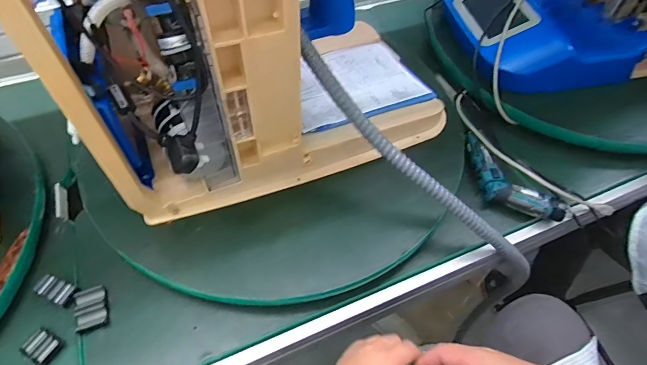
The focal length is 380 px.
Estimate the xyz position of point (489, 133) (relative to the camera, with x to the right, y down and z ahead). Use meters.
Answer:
(0.372, -0.109, 0.853)

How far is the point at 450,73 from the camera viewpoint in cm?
88.5

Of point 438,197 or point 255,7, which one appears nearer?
point 255,7

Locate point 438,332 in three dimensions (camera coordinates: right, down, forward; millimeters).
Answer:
(272, 356, 907)

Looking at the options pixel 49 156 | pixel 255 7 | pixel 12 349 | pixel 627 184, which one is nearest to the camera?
pixel 255 7

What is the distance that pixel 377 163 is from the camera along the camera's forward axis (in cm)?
66.5

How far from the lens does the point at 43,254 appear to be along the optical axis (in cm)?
61.5

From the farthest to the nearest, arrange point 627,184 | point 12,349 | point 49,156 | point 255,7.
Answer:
point 627,184, point 49,156, point 12,349, point 255,7

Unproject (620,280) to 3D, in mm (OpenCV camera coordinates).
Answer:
(750, 248, 965)

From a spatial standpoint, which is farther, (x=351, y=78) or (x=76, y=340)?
(x=351, y=78)

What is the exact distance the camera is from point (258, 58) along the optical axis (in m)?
0.455

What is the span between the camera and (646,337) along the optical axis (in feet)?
3.467

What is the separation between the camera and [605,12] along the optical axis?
92.1 cm

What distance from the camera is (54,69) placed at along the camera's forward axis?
37.9 cm

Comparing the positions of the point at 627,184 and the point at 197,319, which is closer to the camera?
the point at 197,319

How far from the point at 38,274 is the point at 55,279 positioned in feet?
0.100

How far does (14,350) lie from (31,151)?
1.202ft

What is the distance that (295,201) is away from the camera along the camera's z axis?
0.660 metres

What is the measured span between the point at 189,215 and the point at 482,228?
471 mm

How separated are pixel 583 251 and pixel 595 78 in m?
0.433

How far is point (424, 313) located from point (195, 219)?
592mm

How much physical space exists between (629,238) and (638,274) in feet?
0.261

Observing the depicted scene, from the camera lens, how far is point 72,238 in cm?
63.7
